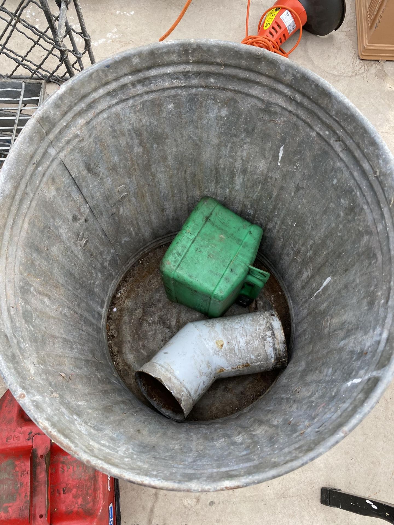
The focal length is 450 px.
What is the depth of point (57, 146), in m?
0.764
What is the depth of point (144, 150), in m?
0.882
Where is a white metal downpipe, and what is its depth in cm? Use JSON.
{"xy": [211, 358], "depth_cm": 86.9}
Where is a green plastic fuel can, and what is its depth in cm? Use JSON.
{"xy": [213, 261], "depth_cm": 88.6}
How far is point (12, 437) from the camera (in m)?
0.866
